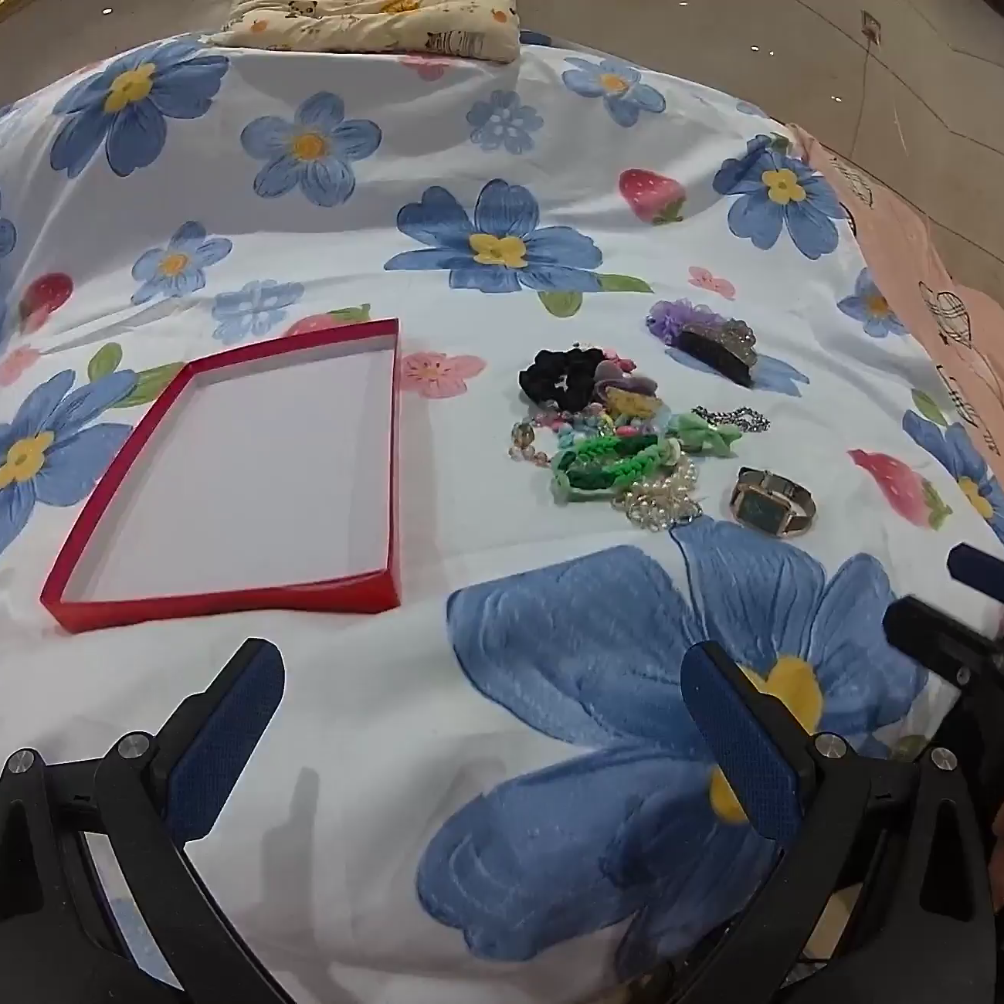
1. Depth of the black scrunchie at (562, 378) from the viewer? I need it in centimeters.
34.2 cm
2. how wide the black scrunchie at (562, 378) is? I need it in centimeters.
5.5 cm
